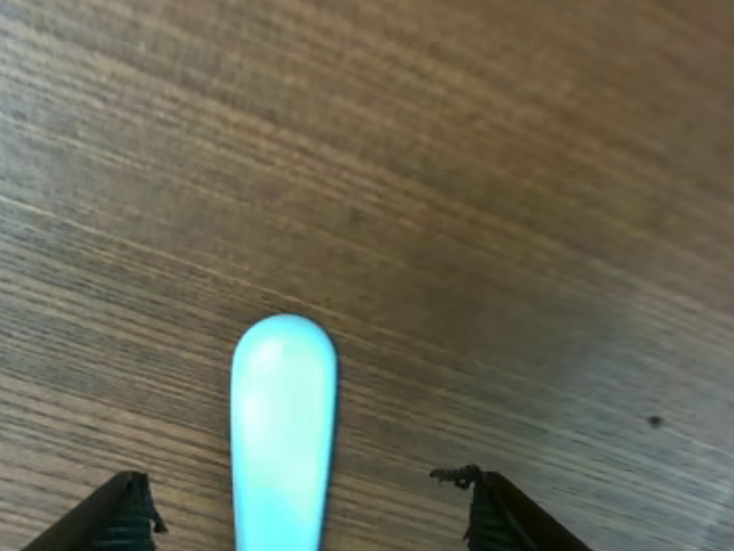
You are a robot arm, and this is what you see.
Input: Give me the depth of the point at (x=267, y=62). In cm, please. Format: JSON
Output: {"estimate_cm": 13.5}
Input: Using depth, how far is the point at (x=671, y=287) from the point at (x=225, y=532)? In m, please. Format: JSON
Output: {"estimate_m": 0.120}
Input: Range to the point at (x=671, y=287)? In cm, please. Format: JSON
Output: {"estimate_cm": 16.3}
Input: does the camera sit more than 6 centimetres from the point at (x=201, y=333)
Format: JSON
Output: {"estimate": true}
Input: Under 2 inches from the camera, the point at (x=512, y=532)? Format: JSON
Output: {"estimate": false}
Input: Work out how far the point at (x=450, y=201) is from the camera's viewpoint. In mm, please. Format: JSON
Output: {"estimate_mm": 148}
